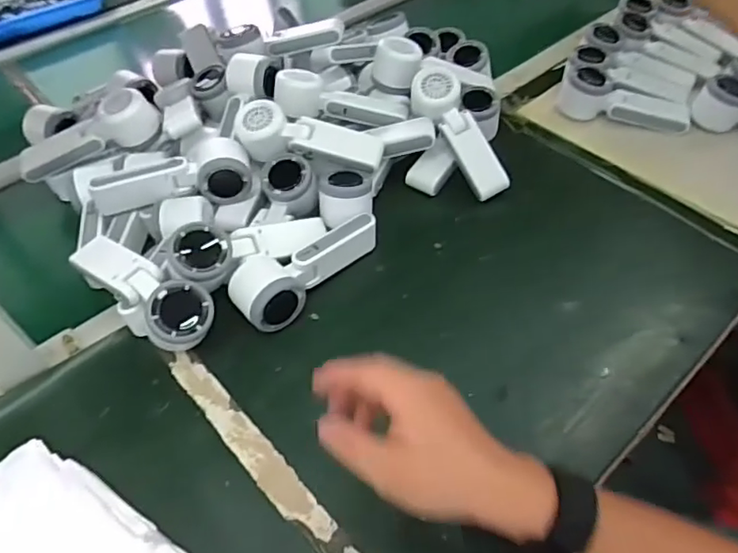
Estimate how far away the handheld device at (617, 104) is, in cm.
74.6
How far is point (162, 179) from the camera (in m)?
0.61
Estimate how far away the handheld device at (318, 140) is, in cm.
63.1
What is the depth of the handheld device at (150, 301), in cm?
54.0
